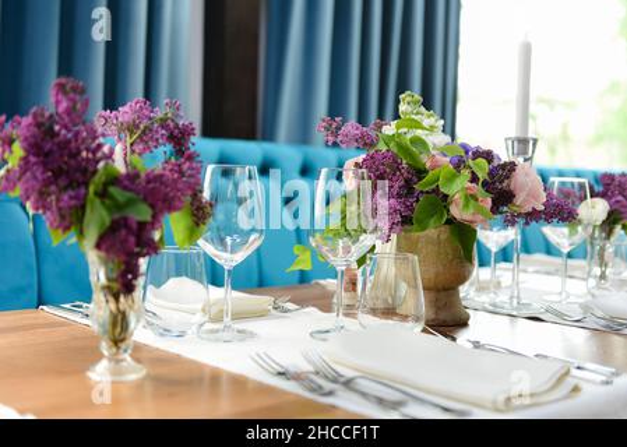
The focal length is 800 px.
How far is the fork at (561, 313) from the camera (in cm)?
125.5
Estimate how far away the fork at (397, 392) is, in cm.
75.9
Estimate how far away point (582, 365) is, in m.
0.852
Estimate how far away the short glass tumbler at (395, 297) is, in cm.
92.8
